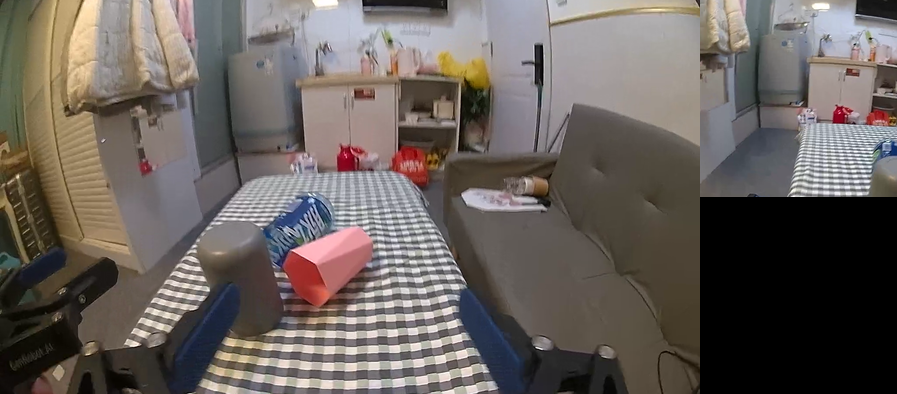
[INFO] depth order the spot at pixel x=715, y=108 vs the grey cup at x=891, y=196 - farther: spot at pixel x=715, y=108
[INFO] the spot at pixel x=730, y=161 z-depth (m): 1.37
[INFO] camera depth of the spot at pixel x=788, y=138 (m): 1.82
